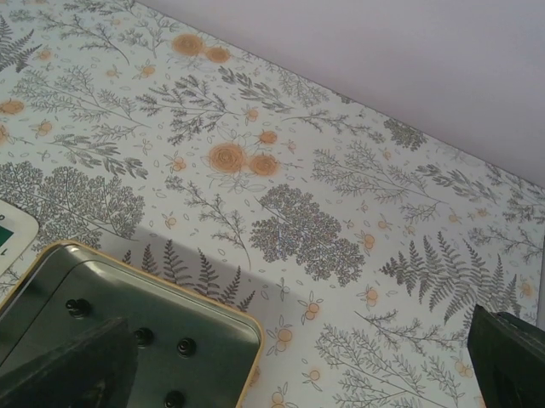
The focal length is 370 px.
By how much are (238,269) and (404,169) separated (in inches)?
9.03

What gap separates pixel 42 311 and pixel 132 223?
0.102 m

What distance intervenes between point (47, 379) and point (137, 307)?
274mm

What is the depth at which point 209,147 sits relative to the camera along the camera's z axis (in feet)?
1.355

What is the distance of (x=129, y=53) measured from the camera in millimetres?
463

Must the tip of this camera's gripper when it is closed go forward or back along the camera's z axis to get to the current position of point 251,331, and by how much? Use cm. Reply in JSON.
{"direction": "forward", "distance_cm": 22.8}

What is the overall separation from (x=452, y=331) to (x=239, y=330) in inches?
8.17

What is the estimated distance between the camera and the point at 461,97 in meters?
0.401

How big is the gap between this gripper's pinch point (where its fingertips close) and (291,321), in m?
0.253

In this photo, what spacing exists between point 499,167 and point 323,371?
1.128 feet

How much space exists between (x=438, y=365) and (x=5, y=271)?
1.306 ft

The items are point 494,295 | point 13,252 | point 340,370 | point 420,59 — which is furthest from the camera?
point 420,59

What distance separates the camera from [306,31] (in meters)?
0.428

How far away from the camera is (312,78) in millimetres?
482

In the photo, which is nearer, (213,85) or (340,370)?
(340,370)

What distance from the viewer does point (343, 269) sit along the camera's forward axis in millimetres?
363

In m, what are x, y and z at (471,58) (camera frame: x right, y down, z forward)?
(0.205, -0.151, 0.360)

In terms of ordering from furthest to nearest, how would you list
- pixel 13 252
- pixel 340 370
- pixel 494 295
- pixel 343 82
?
pixel 343 82 > pixel 494 295 > pixel 13 252 > pixel 340 370

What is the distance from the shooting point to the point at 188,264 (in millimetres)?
351

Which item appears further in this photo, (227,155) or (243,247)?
(227,155)

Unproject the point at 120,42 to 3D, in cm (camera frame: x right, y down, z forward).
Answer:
(-18.7, -20.1, 46.9)

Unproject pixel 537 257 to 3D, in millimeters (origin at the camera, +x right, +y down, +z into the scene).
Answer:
(304, 61, 391)

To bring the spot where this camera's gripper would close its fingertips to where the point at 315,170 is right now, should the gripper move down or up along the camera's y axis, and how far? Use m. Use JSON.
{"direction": "up", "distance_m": 0.073}

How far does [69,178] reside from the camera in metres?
0.379

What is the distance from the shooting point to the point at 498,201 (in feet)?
1.379

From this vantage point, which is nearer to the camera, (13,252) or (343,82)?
(13,252)

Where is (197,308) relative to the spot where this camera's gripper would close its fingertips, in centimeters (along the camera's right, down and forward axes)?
(-7.6, 5.9, 23.5)
